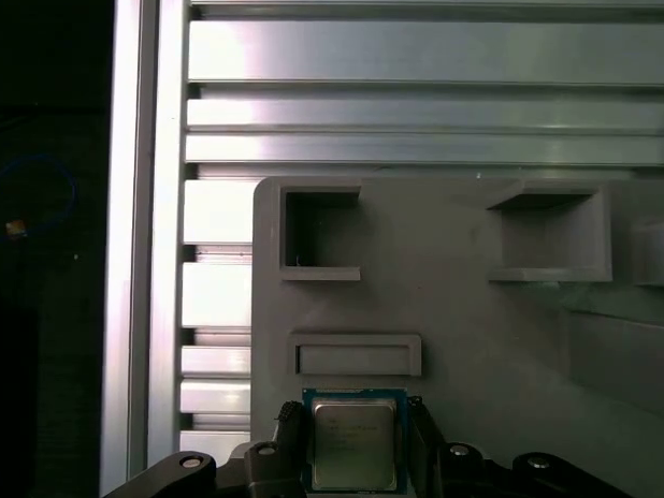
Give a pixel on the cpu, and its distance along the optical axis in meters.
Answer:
(352,444), 0.141 meters

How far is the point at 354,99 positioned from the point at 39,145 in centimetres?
117.1

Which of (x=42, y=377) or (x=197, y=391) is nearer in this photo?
(x=197, y=391)

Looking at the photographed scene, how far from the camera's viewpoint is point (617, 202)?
0.20 m

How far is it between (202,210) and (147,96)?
65 millimetres

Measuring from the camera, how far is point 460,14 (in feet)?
0.69

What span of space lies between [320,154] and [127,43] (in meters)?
0.11

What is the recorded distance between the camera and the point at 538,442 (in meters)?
0.19

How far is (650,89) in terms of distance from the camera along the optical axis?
0.682ft

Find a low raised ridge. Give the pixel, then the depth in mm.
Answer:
[357, 355], 185 mm

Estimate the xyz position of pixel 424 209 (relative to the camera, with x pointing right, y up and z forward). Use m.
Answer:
(0.043, 0.018, 0.198)

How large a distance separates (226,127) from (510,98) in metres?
0.14

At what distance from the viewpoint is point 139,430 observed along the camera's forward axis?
0.20 meters

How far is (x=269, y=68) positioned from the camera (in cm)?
20.8

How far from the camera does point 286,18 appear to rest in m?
0.21

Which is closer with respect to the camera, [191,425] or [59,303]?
[191,425]

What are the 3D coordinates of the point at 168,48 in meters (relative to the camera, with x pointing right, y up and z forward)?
(-0.081, 0.099, 0.209)

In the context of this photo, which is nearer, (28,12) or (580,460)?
(580,460)

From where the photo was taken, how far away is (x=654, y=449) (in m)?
0.19
